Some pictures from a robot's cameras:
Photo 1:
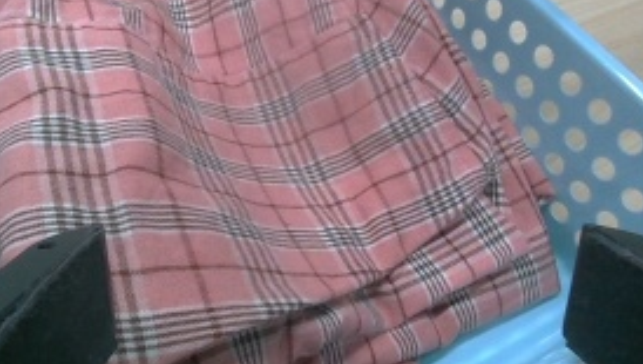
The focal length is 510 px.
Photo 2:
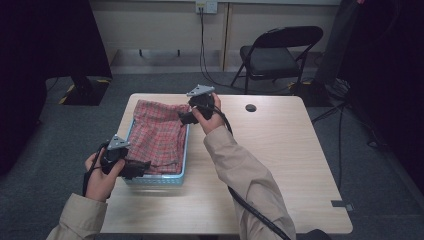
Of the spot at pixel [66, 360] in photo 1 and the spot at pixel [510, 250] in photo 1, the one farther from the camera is the spot at pixel [510, 250] in photo 1.
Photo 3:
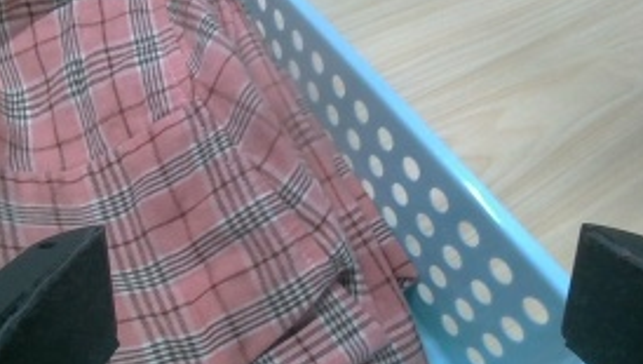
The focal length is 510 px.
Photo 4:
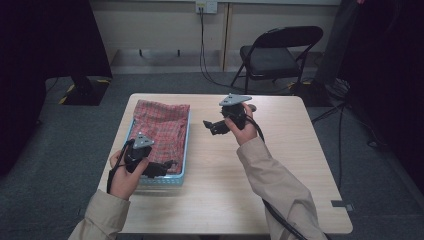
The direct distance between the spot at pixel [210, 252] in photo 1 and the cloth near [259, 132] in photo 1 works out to 0.082 m.
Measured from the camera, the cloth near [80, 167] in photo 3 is 0.197 m away.
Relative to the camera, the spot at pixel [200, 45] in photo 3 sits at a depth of 0.199 m.
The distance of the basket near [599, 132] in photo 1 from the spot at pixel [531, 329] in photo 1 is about 0.082 m.
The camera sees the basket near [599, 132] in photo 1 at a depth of 0.193 m.
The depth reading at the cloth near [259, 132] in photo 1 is 0.207 m.
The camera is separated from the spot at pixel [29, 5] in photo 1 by 0.166 m.
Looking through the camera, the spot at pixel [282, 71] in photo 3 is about 0.231 m away.
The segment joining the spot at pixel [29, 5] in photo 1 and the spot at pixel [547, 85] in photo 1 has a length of 0.190 m.
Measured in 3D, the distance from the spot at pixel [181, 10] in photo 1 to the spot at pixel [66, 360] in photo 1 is 0.192 m.
